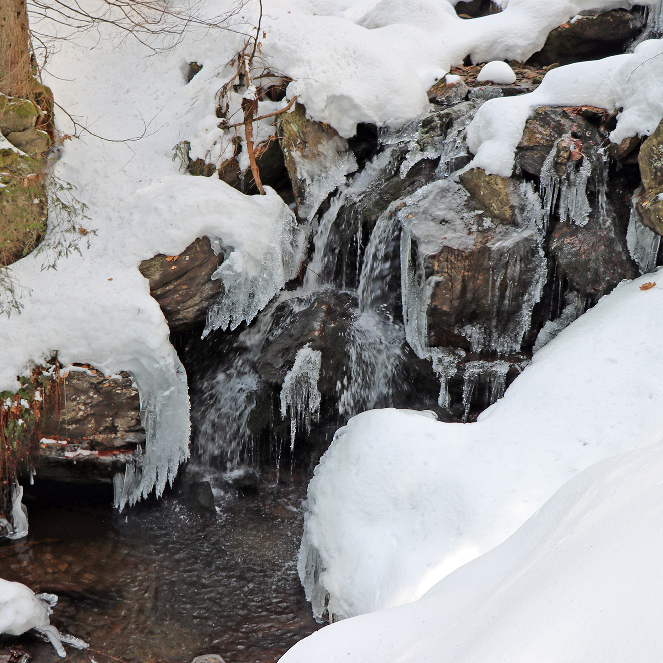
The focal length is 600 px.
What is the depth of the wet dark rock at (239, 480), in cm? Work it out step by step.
Edges: (223, 476), (259, 481)
Real size ≈ 33.5 cm
Apparent size = √((259 - 223)² + (481 - 476)²) = 36 px
Depth = focal length · real size / apparent size = 600 · 33.5 / 36 = 558.3 cm
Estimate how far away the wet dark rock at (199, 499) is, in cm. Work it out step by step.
Edges: (202, 481), (202, 513)
Real size ≈ 28.9 cm
Apparent size = 513 - 481 = 32 px
Depth = focal length · real size / apparent size = 600 · 28.9 / 32 = 541.9 cm
